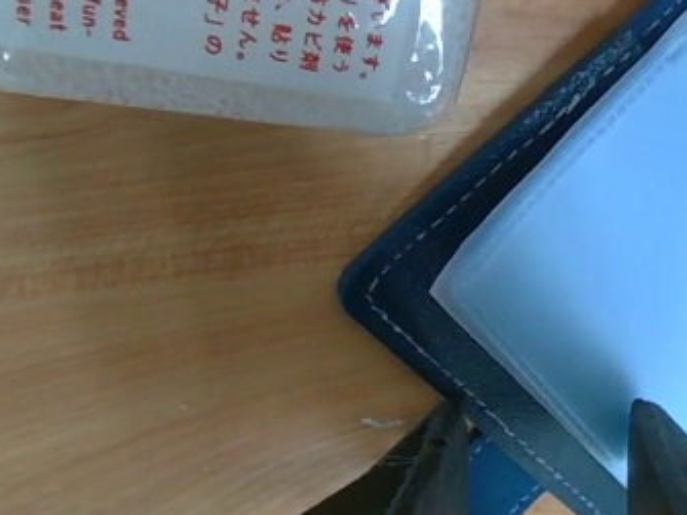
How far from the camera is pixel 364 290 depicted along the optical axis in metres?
0.133

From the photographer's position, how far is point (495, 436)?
0.489 ft

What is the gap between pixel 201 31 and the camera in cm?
8.8

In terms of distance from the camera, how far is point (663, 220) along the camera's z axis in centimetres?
13.3

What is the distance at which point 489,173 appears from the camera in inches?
5.10

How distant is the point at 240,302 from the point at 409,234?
0.084 ft

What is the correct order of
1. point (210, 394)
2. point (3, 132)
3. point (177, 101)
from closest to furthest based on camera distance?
point (177, 101)
point (3, 132)
point (210, 394)

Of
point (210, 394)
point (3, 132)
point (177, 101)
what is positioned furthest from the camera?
point (210, 394)

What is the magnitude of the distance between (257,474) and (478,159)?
61mm

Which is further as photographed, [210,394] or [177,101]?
[210,394]

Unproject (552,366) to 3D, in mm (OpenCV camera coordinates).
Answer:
(33, 17, 137)

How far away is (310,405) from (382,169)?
0.039m

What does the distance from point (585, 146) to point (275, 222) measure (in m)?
0.045

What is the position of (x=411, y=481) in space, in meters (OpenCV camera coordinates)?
(0.008, 0.026, 0.103)

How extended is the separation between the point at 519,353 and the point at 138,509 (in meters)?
0.062

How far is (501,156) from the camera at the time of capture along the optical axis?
12.9 centimetres

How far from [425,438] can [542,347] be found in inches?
1.07

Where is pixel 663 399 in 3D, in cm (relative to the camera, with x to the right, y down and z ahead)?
(5.5, 2.4, 14.5)

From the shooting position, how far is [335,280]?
0.134m

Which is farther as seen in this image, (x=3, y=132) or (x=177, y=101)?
(x=3, y=132)

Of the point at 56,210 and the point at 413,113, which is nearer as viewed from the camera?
the point at 413,113

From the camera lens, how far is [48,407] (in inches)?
5.19

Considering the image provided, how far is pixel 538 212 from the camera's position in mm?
127
